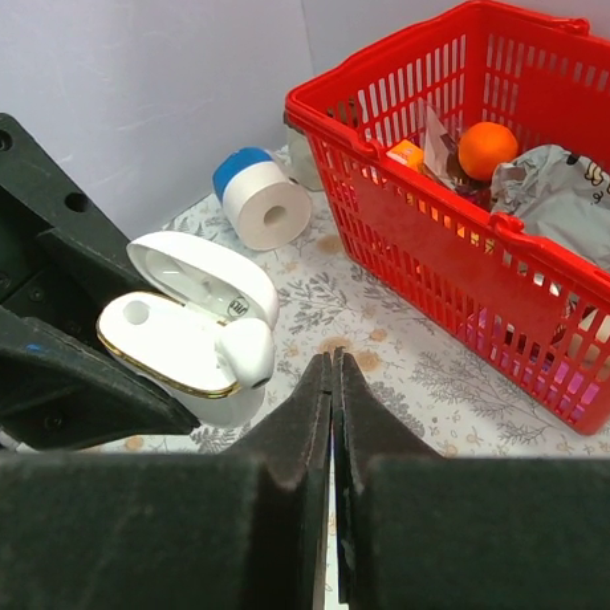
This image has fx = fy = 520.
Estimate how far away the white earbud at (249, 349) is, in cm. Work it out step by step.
Physical size ~ 1.8 cm
Edge pixels: (231, 323), (270, 378)
Size in pixels = sqrt((270 - 231)**2 + (378 - 323)**2) = 67 px
Depth = focal length * physical size / size in pixels = 520 * 1.8 / 67 = 14.0 cm
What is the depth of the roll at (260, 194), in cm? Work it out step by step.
Physical size ~ 14.4 cm
Edge pixels: (235, 152), (289, 242)
Size in pixels = sqrt((289 - 235)**2 + (242 - 152)**2) = 105 px
Depth = focal length * physical size / size in pixels = 520 * 14.4 / 105 = 71.3 cm
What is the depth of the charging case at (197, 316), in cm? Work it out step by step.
Physical size ~ 4.3 cm
Edge pixels: (168, 391), (225, 249)
Size in pixels = sqrt((225 - 168)**2 + (391 - 249)**2) = 153 px
Depth = focal length * physical size / size in pixels = 520 * 4.3 / 153 = 14.6 cm
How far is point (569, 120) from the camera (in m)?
0.63
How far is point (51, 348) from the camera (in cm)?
15.3
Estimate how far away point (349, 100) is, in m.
0.59
